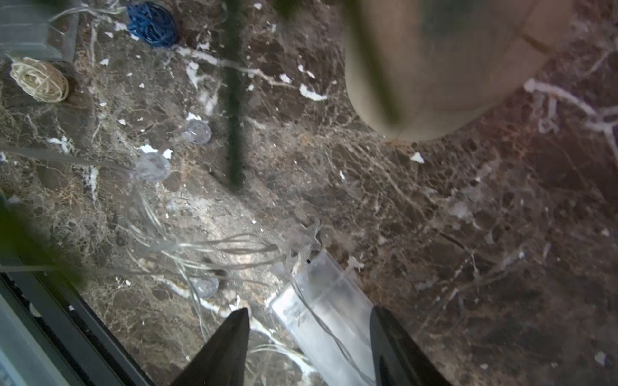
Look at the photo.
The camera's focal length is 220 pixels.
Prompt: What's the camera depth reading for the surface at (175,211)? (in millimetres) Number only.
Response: 175

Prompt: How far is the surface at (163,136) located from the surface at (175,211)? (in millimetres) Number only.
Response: 59

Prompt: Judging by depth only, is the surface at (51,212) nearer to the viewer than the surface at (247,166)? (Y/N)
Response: N.

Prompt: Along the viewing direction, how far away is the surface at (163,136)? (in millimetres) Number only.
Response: 179

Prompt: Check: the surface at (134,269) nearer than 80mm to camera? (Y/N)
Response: N.

